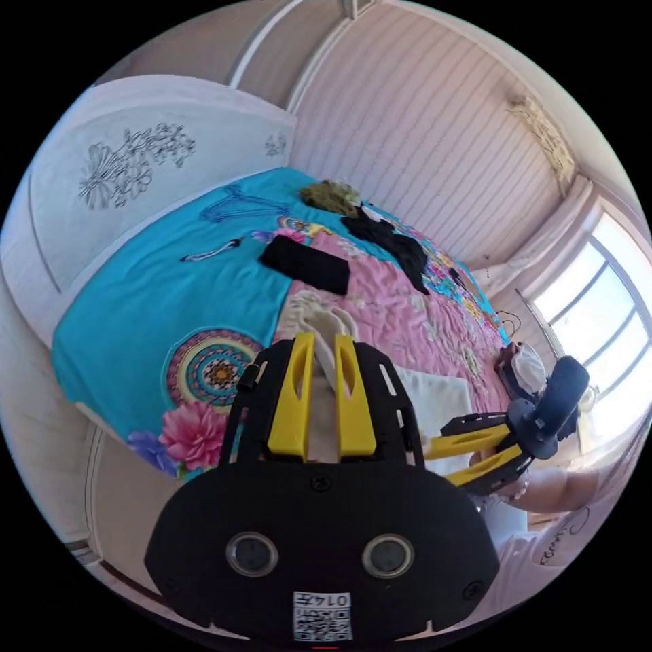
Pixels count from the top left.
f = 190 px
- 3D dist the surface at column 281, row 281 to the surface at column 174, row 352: 331 mm.
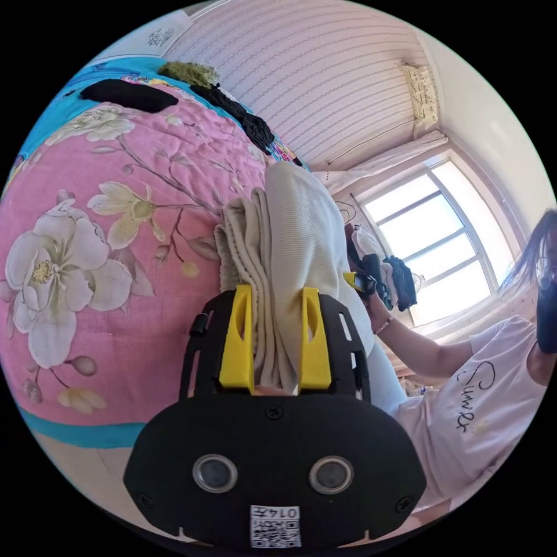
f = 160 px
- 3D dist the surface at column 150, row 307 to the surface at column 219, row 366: 92 mm.
